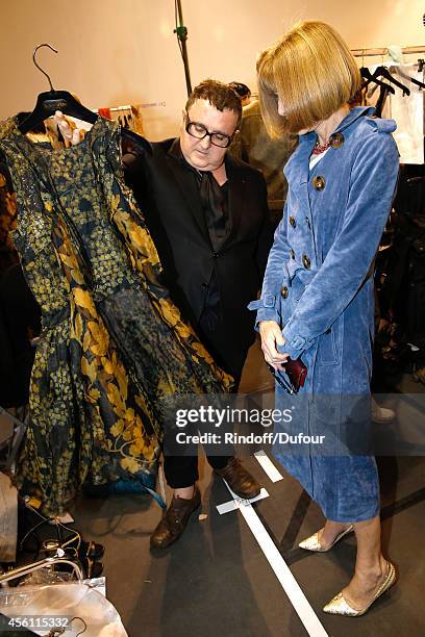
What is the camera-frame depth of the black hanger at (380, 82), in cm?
193.2
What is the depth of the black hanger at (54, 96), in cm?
116.5
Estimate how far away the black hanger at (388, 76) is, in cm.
190.2
